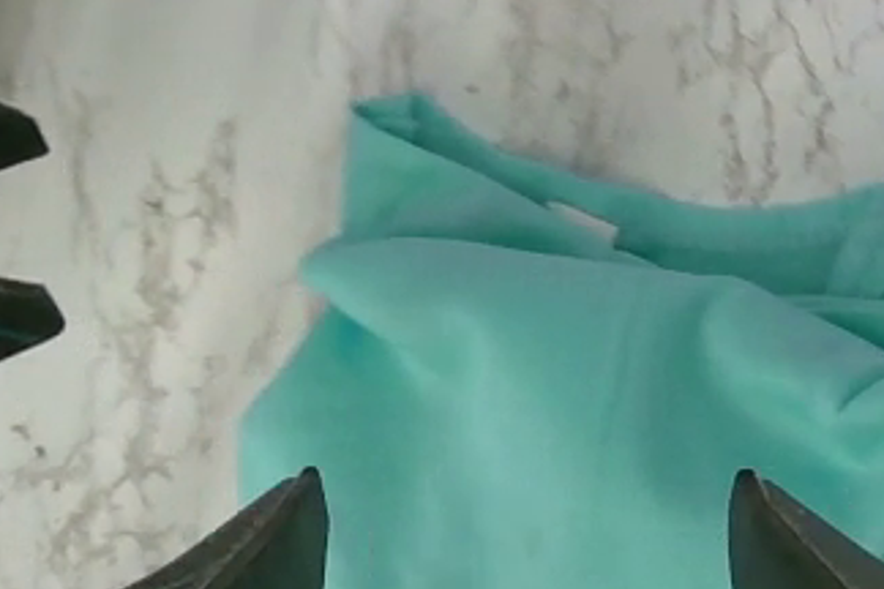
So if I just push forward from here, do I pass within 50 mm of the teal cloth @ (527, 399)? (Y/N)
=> N
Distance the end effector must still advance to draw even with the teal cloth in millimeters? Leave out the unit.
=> 85
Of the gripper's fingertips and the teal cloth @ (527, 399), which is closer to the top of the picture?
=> the teal cloth @ (527, 399)
